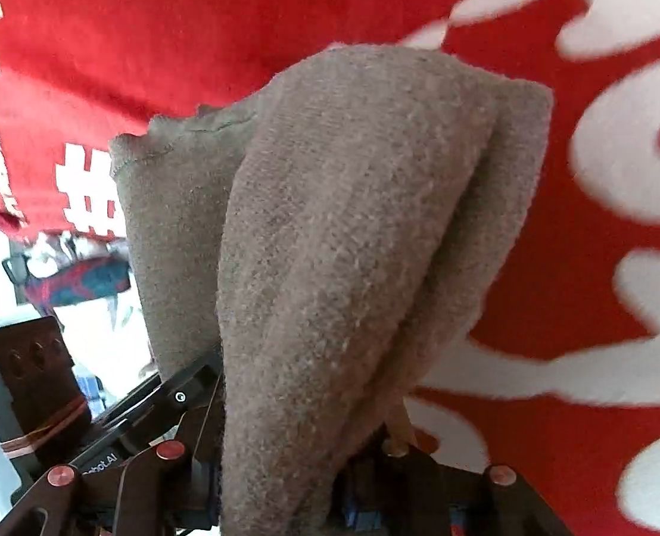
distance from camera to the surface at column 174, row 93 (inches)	12.1
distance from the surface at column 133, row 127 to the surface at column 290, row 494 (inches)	16.0
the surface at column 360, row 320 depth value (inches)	2.8
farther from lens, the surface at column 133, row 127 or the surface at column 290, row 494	surface at column 133, row 127
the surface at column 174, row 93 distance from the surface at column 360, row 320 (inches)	13.2
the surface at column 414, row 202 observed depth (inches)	2.7
